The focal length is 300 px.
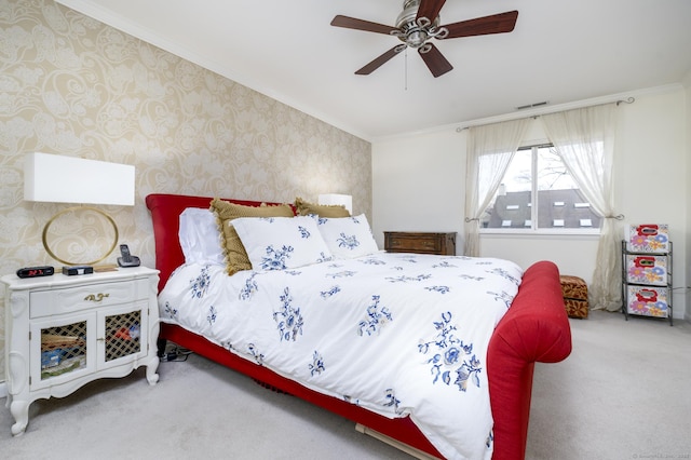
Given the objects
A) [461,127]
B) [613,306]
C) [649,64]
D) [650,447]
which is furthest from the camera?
[461,127]

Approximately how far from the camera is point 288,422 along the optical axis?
1536 mm

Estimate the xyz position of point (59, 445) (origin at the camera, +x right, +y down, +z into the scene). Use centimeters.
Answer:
(-128, 97, 137)

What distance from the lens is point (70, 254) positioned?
198cm

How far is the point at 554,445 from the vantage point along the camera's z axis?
138cm

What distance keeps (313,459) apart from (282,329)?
574 millimetres

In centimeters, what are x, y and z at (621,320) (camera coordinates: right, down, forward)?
(293, 96, 323)

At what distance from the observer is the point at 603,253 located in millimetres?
3561

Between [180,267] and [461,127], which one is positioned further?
[461,127]

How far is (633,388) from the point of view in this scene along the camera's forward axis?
1.87m

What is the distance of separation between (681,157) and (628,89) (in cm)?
92

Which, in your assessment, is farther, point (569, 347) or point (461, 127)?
point (461, 127)

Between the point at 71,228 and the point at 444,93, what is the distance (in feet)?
11.9

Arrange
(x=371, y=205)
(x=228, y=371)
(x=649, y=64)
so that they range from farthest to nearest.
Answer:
(x=371, y=205)
(x=649, y=64)
(x=228, y=371)

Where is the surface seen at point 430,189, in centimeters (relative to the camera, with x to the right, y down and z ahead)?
(133, -64, 477)

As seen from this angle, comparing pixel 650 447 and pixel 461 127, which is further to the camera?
pixel 461 127

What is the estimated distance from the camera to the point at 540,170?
13.3 feet

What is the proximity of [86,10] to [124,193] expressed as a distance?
4.37 ft

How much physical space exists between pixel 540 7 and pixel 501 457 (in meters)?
2.65

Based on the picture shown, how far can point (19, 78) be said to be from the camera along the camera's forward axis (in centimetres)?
181

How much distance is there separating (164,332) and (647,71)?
16.2 ft

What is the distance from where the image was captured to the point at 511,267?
2137 millimetres

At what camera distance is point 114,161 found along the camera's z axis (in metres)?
2.18
